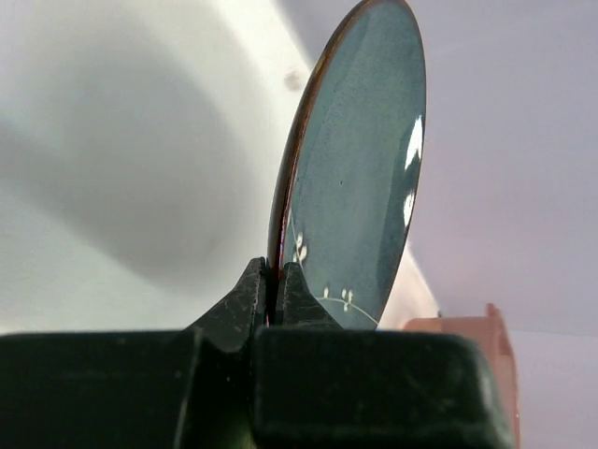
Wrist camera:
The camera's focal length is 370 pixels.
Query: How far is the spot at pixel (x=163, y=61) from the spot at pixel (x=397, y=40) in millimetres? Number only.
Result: 173
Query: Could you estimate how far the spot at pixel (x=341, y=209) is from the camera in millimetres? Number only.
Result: 202
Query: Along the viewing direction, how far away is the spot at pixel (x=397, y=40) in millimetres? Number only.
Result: 194
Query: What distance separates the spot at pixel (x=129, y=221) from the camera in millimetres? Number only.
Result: 241
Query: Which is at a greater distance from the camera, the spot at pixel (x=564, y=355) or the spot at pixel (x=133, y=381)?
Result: spot at pixel (x=564, y=355)
